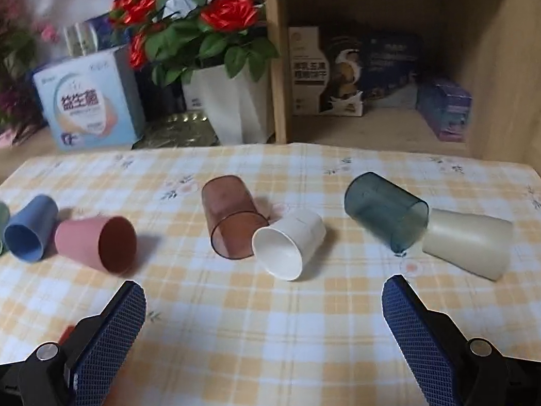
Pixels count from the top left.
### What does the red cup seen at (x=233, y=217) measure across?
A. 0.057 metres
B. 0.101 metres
A. 0.057 metres

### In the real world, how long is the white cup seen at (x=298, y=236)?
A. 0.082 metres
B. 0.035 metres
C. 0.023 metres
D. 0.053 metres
A. 0.082 metres

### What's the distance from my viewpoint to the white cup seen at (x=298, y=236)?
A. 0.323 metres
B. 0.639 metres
A. 0.323 metres

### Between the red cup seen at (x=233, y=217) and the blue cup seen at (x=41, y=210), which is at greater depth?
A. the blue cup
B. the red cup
A. the blue cup

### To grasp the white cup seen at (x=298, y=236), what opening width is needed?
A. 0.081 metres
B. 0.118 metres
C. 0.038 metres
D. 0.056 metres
D. 0.056 metres

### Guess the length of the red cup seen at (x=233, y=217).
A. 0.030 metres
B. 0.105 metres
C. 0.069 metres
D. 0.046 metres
B. 0.105 metres

